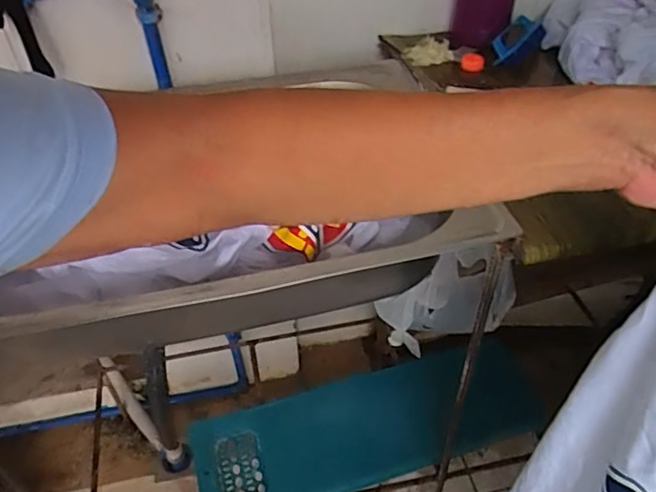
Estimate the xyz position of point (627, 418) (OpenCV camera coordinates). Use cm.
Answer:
(22.0, 12.7, 40.7)

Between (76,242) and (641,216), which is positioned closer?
(76,242)

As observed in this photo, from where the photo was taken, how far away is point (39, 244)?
23.6cm

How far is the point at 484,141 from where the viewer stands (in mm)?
278

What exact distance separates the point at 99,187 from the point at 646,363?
35.5 centimetres

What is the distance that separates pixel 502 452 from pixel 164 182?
1.034m

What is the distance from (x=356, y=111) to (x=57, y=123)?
0.471ft

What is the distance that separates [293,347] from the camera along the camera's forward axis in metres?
1.368

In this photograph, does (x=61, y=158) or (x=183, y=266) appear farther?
(x=183, y=266)

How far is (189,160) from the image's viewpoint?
0.947ft

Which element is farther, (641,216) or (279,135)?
(641,216)

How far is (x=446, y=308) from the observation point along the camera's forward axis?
89.8 cm

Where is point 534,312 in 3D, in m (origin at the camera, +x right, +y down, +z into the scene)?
(0.520, 0.168, 1.394)

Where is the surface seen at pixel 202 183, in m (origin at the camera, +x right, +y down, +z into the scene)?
(-0.067, -0.034, 0.296)

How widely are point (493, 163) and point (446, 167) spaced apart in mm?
24

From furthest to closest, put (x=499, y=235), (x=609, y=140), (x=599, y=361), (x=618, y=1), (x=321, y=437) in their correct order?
(x=321, y=437), (x=618, y=1), (x=499, y=235), (x=599, y=361), (x=609, y=140)

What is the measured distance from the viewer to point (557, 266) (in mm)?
1148

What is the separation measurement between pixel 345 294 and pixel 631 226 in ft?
1.000

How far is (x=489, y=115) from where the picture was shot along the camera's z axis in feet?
0.900

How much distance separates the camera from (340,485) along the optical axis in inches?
37.07

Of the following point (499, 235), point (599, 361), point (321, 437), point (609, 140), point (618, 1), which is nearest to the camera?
point (609, 140)

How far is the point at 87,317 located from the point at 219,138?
0.935 ft

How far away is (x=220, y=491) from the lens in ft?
3.081
